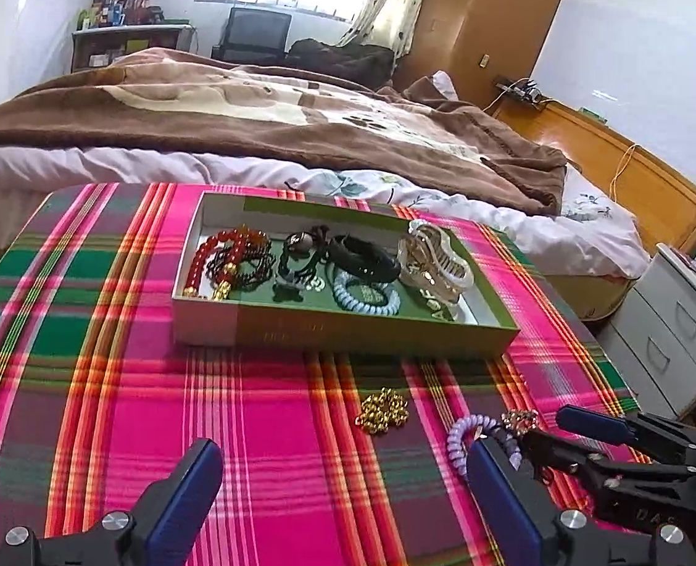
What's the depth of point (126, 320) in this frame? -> Measured from the camera, point (126, 320) is 213 mm away.
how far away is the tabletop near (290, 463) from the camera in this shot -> Judging by eye, the tabletop near (290, 463) is 171 mm from the camera.
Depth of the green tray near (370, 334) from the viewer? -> The estimated depth of the green tray near (370, 334) from the camera is 235 mm.
